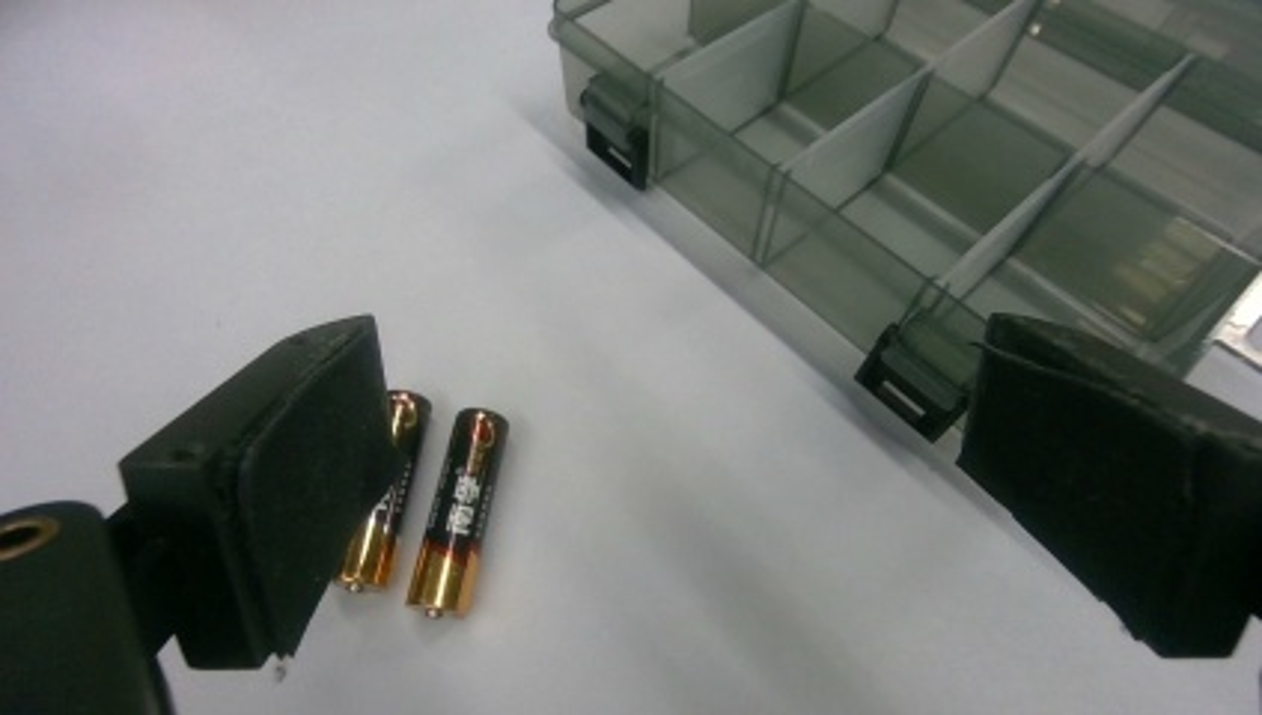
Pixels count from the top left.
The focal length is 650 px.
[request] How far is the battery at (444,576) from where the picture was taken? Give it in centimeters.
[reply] 14.8 cm
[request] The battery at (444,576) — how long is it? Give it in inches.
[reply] 2.0 in
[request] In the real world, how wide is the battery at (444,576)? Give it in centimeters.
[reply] 1.3 cm
